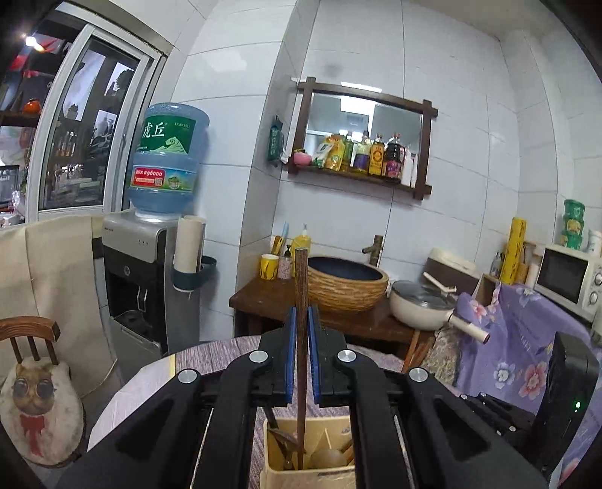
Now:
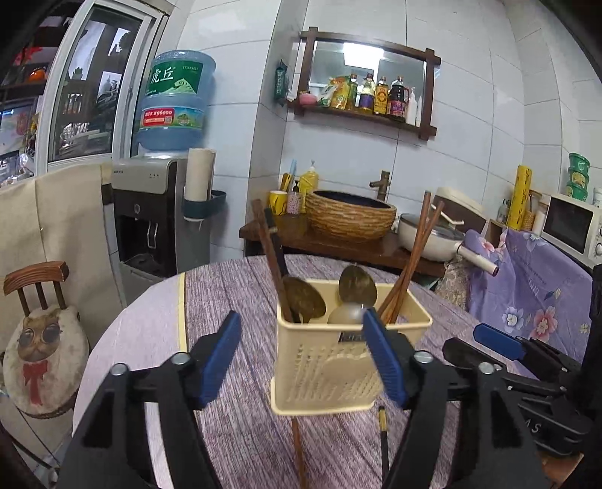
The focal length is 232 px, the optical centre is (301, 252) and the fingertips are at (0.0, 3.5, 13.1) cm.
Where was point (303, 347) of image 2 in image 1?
[287, 478]
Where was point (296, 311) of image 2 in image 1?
[282, 443]
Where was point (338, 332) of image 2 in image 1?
[316, 470]
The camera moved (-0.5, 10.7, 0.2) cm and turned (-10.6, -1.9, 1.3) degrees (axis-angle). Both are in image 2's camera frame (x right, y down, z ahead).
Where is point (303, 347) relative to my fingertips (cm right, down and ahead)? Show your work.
In image 1: (287, 478)
Lens distortion: too large to triangulate
Depth ≈ 17.1 cm
Right of the camera ≈ 0.1 cm
Down from the camera ≈ 7.4 cm
Offset = (right, down, depth) - fingertips = (0.1, 7.4, 17.1) - (0.0, 3.5, 13.1) = (0.1, 3.9, 4.0) cm
If I closed now, would that point be between the fingertips? no
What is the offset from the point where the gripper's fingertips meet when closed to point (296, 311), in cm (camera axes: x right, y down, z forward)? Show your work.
In image 1: (282, 443)
Lens distortion: too large to triangulate
Depth ≈ 18.3 cm
Right of the camera ≈ -0.5 cm
Down from the camera ≈ 4.8 cm
Offset = (right, down, depth) - fingertips = (-0.5, 4.8, 18.3) - (0.0, 3.5, 13.1) = (-0.5, 1.3, 5.2) cm
If I closed now, would that point be between the fingertips? no
